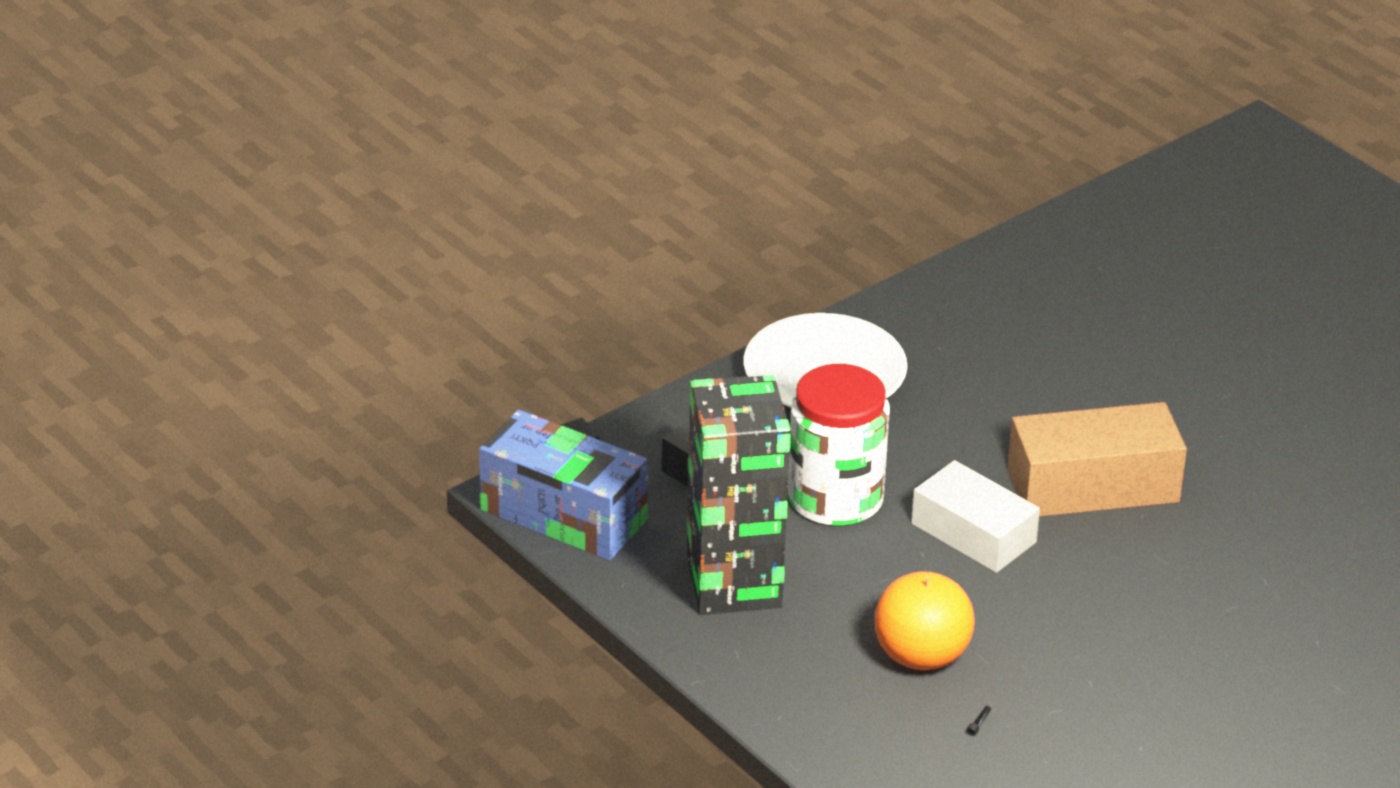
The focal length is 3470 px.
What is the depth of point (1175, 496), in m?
3.045
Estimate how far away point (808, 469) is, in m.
2.984
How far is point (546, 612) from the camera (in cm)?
397.4
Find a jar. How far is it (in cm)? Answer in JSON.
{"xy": [838, 444], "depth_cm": 295.4}
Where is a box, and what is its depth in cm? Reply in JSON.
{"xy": [737, 493], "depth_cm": 284.5}
